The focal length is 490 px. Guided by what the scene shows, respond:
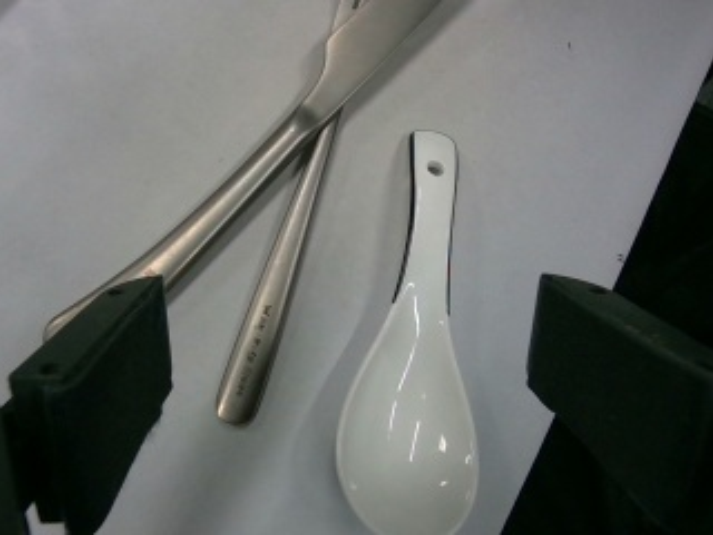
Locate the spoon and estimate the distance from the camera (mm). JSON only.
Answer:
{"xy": [413, 411], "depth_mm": 149}

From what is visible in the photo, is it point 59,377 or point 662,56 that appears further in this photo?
point 662,56

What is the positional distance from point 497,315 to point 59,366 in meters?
0.142

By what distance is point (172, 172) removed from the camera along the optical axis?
0.532ft

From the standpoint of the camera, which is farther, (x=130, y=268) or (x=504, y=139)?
(x=504, y=139)

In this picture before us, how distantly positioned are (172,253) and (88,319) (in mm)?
80

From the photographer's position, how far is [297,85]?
17.9cm

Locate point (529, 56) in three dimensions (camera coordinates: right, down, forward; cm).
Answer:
(6.9, -8.5, 20.1)

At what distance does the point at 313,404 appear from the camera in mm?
154

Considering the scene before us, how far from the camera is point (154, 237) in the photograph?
15.6 cm

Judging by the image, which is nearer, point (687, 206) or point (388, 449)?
point (388, 449)

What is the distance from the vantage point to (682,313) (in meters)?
0.240

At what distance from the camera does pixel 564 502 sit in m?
0.205

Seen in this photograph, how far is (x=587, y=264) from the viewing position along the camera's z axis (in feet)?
0.604

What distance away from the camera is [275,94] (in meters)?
0.176

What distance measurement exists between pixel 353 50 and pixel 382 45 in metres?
0.011

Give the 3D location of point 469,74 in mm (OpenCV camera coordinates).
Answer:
(43, -76, 194)

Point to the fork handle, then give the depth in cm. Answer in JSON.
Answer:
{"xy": [279, 293], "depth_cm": 15.8}

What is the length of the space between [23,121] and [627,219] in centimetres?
22.2
